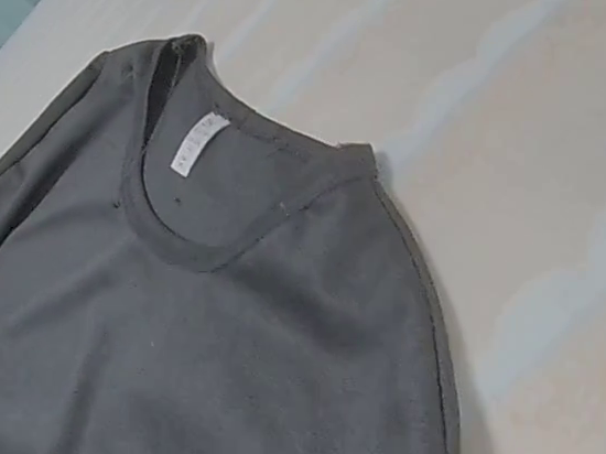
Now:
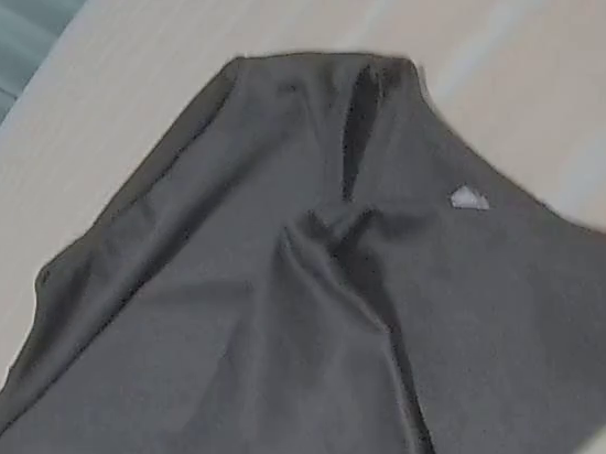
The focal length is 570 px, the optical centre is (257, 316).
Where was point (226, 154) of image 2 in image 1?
[79, 123]
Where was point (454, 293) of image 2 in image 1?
[191, 179]
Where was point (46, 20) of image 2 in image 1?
out of view
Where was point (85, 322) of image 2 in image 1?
out of view
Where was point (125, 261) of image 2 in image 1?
out of view
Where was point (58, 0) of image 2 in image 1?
out of view
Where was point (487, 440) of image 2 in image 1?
[191, 262]
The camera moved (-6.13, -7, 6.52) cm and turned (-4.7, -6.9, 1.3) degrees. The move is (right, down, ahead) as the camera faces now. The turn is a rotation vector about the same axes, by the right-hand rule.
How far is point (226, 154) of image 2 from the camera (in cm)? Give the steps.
In image 1: (79, 123)
Lens distortion: too large to triangulate
Depth ≈ 29.1 cm
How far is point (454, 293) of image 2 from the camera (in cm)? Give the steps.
In image 1: (191, 179)
Lens distortion: small
With the camera's turn undone = (191, 179) rotated by (4.7, 6.9, -1.3) degrees = (256, 130)
Parallax in x = 256 - 454 = -198 px
Pixels from centre = 256 - 257 = -1 px
Depth = (focal length * move right - pixels from centre * move ahead) / parallax = (570 * (-6.13) - (-1) * 6.52) / (-198) = (-3494.1 - (-6.52)) / (-198) = -3487.58 / (-198) = 17.6 cm
